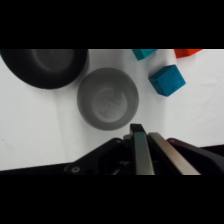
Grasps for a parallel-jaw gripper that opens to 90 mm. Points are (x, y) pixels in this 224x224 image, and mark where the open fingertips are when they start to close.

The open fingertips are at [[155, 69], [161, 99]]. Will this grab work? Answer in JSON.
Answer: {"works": true}

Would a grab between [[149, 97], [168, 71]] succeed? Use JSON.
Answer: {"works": false, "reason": "finger_hits_object"}

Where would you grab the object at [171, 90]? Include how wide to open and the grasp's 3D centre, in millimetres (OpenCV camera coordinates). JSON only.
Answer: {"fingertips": [[156, 96], [166, 62]], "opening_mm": 90, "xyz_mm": [132, -90, 326]}

